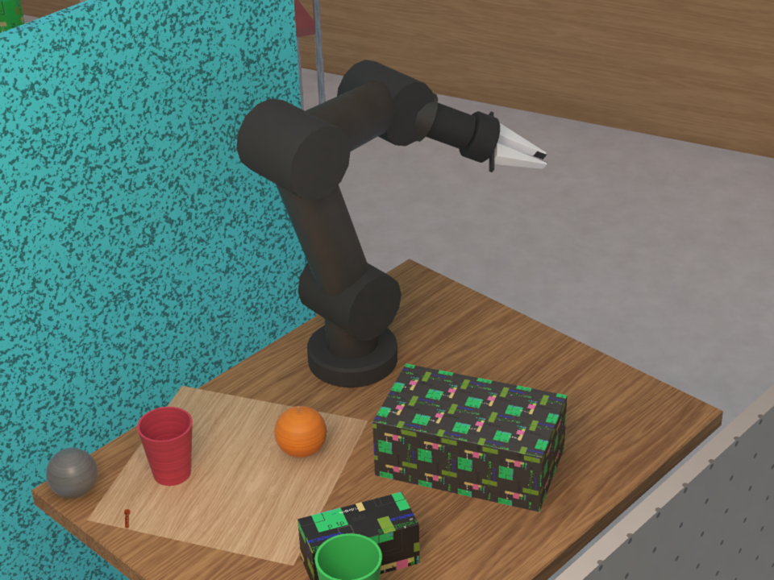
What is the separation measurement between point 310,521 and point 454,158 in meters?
2.350

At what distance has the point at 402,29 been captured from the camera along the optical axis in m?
4.218

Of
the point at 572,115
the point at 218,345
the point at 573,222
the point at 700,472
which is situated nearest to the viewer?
the point at 700,472

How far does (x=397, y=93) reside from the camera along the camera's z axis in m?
2.056

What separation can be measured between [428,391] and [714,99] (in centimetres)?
228.6

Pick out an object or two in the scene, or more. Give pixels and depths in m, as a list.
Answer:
- ball (72, 473): 1.816 m
- cup (168, 444): 1.818 m

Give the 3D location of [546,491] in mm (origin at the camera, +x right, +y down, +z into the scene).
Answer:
(208, 264, 1832)

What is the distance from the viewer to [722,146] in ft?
12.959

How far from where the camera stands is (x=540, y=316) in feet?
10.850

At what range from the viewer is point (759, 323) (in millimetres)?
3262

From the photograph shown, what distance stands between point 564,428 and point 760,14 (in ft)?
7.098

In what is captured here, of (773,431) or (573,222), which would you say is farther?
(573,222)

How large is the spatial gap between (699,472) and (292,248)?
1152mm

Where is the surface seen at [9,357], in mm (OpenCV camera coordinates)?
(-564, 100, 2092)

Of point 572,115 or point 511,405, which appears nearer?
point 511,405

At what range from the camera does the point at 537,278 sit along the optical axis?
3442mm

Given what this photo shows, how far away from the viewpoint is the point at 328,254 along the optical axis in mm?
1906

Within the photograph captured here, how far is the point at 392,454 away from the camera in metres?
1.845
